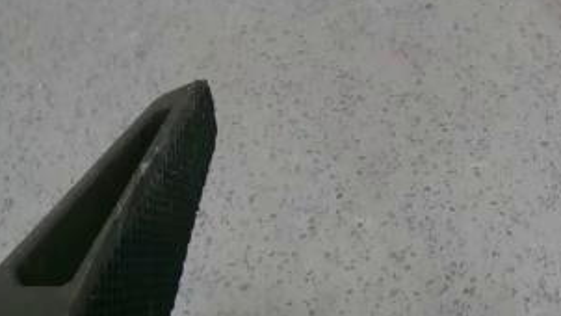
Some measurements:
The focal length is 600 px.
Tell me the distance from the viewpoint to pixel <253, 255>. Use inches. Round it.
13 in
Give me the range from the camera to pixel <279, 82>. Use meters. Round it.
0.41 m
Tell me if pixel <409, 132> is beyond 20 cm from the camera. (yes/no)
yes
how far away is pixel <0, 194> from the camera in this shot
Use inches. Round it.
15 in
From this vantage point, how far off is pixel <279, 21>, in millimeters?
454 mm
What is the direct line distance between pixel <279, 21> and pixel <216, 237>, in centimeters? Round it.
19 cm
